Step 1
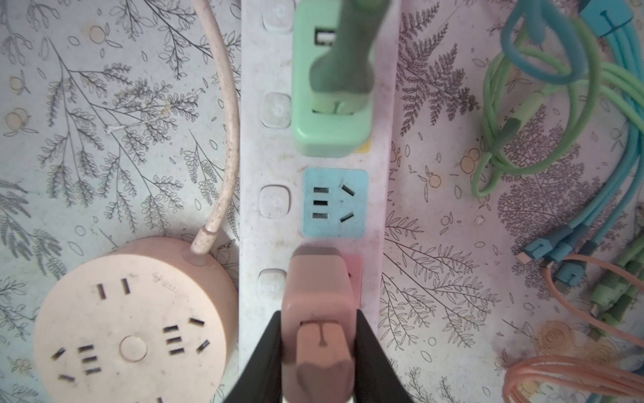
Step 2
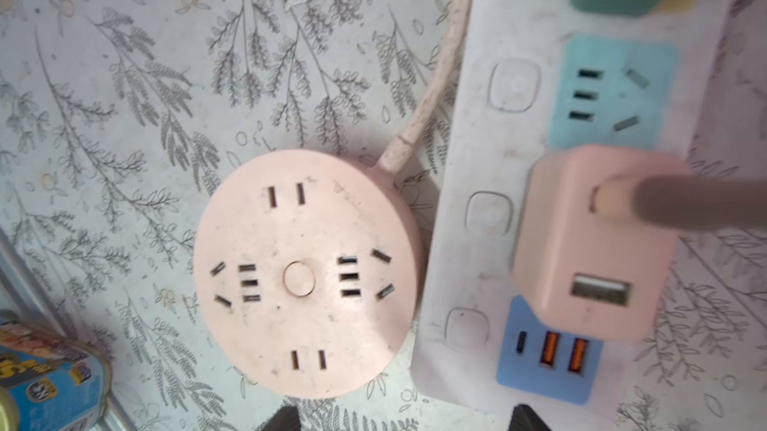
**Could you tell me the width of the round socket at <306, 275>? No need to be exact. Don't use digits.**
one hundred millimetres

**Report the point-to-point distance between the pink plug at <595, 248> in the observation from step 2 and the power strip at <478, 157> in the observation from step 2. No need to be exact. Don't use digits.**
fifty-seven millimetres

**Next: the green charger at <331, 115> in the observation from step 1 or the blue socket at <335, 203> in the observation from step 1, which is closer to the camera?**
the green charger

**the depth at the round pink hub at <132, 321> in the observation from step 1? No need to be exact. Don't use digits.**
one hundred twenty millimetres

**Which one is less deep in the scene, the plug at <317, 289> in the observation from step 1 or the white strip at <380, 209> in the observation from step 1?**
the plug

